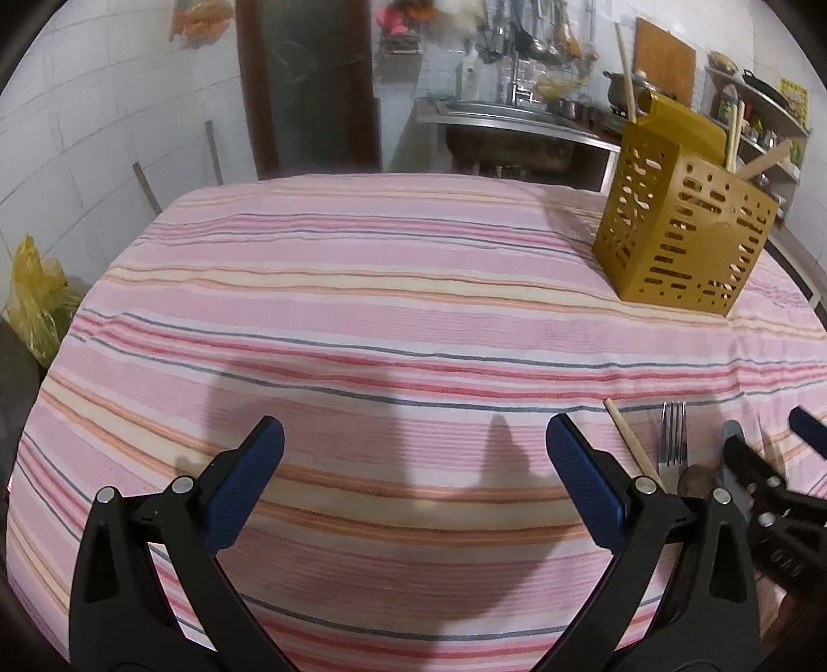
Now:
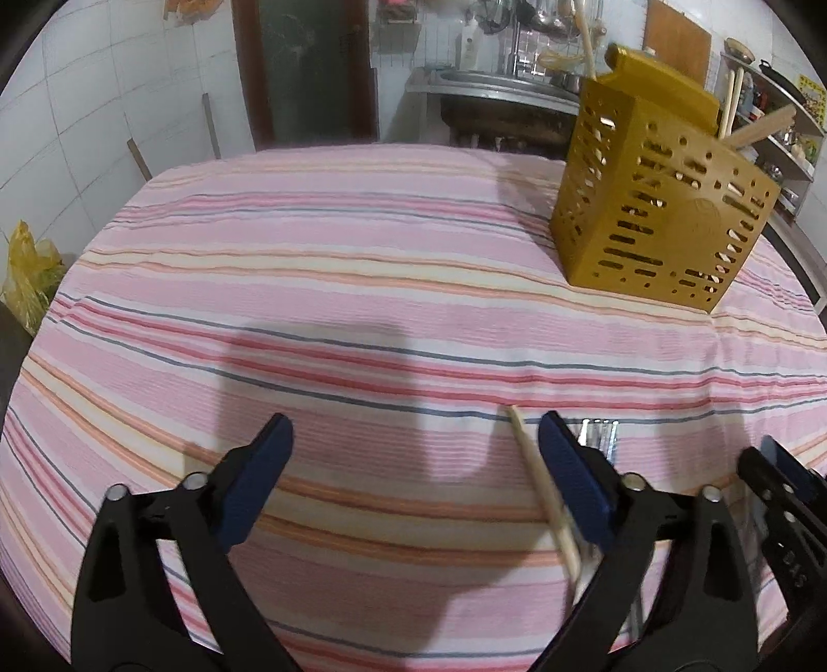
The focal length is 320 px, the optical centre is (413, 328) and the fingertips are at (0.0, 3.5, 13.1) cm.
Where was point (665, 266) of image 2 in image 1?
[694, 279]
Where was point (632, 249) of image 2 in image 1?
[670, 267]
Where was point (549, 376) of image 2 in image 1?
[627, 374]
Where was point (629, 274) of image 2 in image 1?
[666, 288]
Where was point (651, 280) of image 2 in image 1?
[682, 292]
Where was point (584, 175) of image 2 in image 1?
[630, 207]
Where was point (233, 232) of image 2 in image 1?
[292, 252]
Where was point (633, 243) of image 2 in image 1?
[672, 262]
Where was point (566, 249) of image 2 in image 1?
[615, 270]
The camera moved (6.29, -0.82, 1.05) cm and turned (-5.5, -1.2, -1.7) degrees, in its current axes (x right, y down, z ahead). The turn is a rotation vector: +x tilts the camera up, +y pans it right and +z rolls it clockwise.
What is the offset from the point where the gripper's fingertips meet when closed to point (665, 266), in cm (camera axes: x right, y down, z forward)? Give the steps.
Match in image 1: (694, 279)
Lens distortion: too large to triangulate
Depth ≈ 16.2 cm
Right of the camera ≈ 17.0 cm
Down from the camera ≈ -4.2 cm
From the fingertips = (right, down, depth) − fingertips = (17.0, -4.2, 16.2) − (0.0, 3.5, 13.1) = (17.0, -7.7, 3.1) cm
Between the fingers? no
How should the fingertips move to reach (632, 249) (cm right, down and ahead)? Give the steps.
Match in image 1: (670, 267)
Lens distortion: too large to triangulate
Depth ≈ 16.1 cm
Right of the camera ≈ 13.7 cm
Down from the camera ≈ -4.9 cm
From the fingertips = (right, down, depth) − fingertips = (13.7, -4.9, 16.1) − (0.0, 3.5, 13.1) = (13.7, -8.4, 3.0) cm
Between the fingers? no
